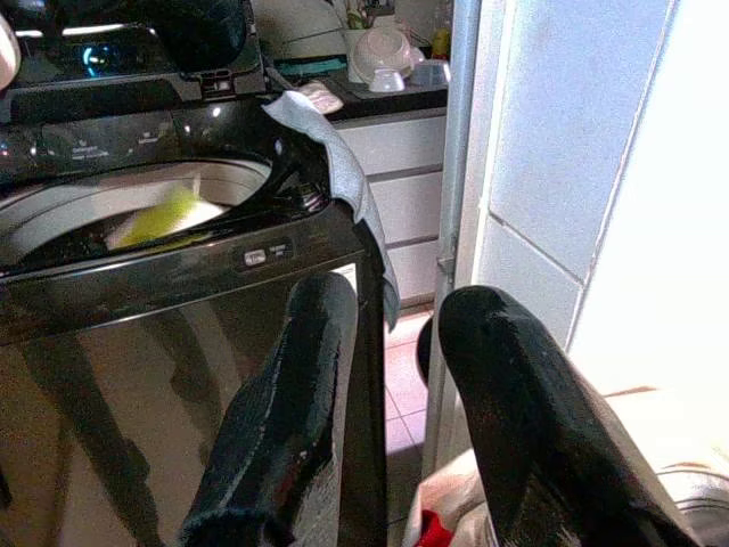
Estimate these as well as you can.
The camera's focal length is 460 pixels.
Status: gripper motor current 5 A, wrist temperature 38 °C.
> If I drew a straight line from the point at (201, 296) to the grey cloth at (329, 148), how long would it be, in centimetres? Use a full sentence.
The point at (201, 296) and the grey cloth at (329, 148) are 19.2 centimetres apart.
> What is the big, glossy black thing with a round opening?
a top-loading washing machine
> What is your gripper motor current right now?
My gripper motor current is 5 A.
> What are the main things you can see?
washing machine, cloths, drawers, dishes, tiled wall
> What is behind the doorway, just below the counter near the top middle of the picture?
It is a set of white drawers.
